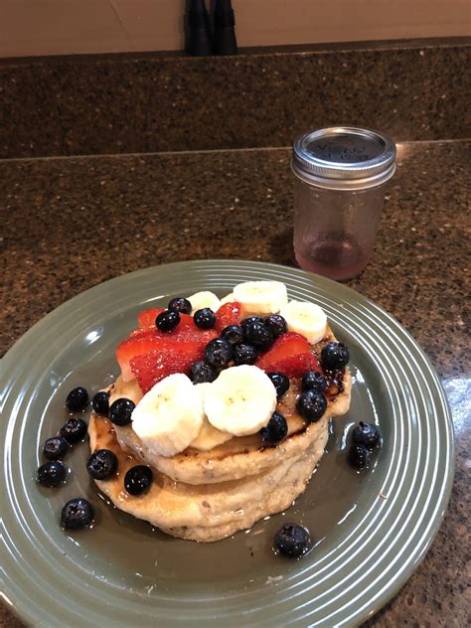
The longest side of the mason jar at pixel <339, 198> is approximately 10.0 cm.
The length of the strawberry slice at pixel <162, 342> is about 5.6 cm.
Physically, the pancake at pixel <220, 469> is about 13.5 cm in length.
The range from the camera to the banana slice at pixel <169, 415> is 42.9 cm.
